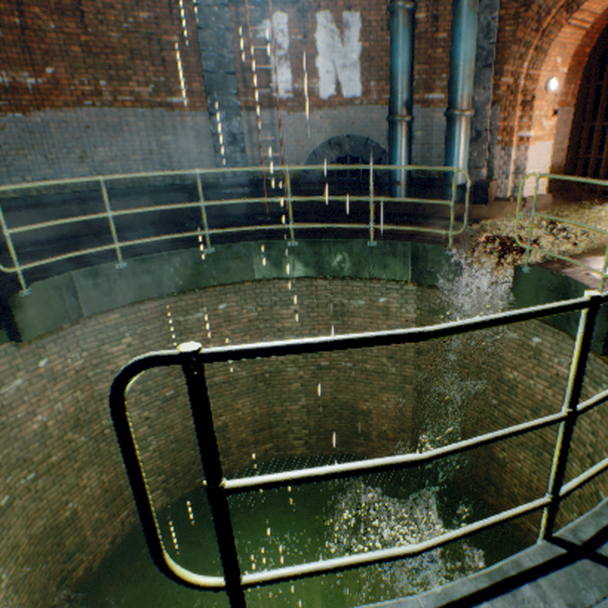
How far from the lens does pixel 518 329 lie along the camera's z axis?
283 inches

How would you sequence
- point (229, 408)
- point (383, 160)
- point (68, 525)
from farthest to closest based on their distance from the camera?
point (383, 160)
point (229, 408)
point (68, 525)

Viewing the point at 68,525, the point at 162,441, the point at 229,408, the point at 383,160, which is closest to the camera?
the point at 68,525

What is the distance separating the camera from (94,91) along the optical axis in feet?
34.0

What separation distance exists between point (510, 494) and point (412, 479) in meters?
2.57

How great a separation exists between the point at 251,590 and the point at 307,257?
8.62 meters

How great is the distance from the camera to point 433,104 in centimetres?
1050

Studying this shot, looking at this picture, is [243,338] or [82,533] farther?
[243,338]

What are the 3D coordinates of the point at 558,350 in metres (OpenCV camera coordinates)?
(3.75, 0.69, 6.50)

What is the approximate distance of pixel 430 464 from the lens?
31.5 ft

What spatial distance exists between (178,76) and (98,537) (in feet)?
30.0

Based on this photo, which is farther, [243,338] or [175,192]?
[175,192]

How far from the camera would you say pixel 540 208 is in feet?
33.4

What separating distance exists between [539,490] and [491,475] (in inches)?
46.4

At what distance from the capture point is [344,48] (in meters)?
10.8

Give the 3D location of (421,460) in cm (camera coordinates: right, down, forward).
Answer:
(43, 57, 164)

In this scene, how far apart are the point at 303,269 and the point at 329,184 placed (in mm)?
3569

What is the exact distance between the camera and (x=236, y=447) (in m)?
10.2

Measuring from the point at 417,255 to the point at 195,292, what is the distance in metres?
4.04

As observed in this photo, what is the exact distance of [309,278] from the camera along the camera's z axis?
9.27 meters

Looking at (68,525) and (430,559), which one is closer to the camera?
(68,525)

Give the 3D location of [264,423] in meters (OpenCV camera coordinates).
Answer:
(-0.79, 2.63, 10.30)

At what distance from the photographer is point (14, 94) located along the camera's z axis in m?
9.65
